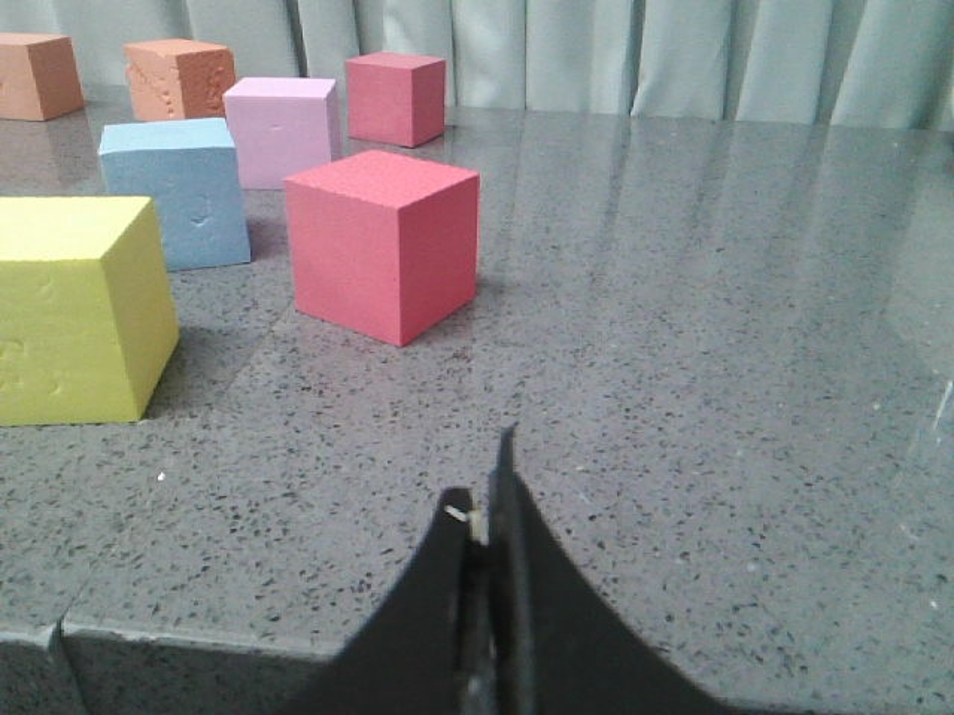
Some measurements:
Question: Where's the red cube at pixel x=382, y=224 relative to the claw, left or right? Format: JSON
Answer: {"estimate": "left"}

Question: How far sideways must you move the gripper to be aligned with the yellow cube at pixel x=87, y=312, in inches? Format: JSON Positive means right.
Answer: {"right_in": -5.0}

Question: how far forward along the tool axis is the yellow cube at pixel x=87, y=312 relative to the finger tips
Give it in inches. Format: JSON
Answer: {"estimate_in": 4.9}

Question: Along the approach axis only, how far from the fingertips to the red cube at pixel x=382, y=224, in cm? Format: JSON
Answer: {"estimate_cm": 18.6}

